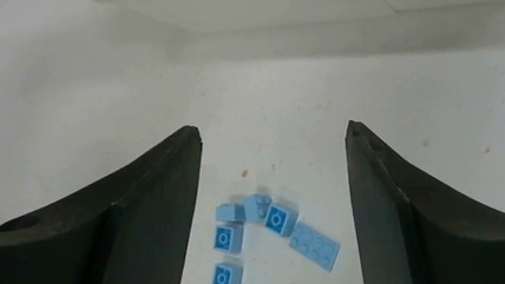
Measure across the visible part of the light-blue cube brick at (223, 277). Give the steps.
Real size ≈ 1.9 cm
Edges: (213, 275), (241, 281)
Apparent size = sqrt((241 - 213)^2 + (281 - 275)^2) = 29 px
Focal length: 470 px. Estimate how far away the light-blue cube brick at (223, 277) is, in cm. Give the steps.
Depth = focal length * real size / apparent size = 470 * 1.9 / 29 = 30.8 cm
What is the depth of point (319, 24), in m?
0.326
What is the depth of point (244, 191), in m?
0.323
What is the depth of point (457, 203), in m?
0.084
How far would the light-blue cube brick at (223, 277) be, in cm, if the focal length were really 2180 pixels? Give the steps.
Depth = focal length * real size / apparent size = 2180 * 1.9 / 29 = 142.8 cm
